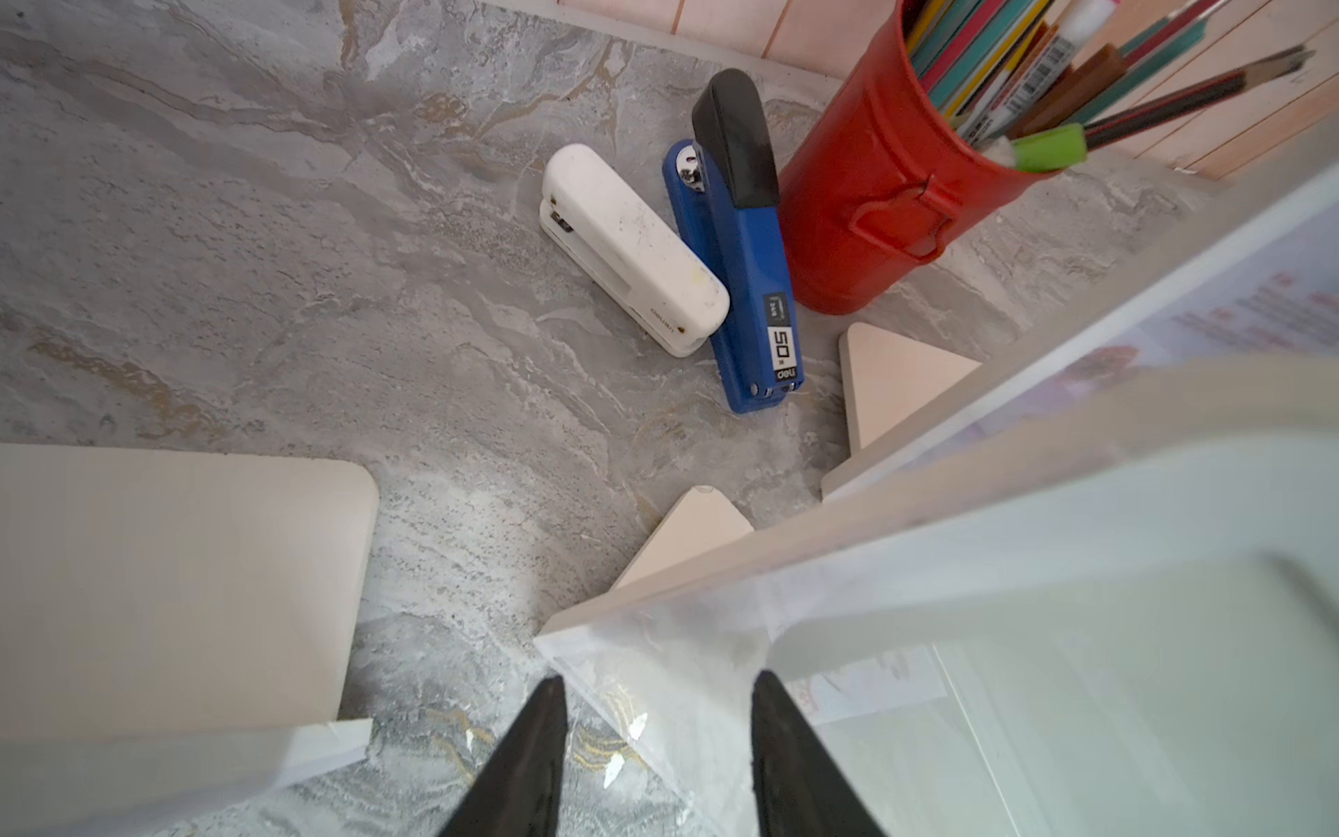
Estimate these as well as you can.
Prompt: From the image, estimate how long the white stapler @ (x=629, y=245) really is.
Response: Roughly 10.1 cm.

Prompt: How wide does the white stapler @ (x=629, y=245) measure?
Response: Just about 4.3 cm.

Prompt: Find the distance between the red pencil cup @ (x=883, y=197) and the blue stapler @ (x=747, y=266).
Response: They're about 6.3 cm apart.

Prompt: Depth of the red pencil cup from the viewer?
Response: I'd estimate 20.3 cm.

